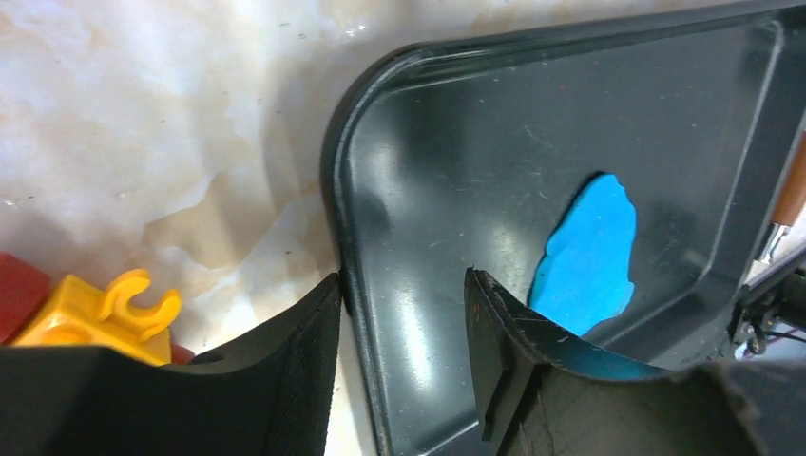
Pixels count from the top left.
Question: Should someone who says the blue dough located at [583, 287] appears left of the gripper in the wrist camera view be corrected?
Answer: yes

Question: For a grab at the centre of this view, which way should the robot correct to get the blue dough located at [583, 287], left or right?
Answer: right

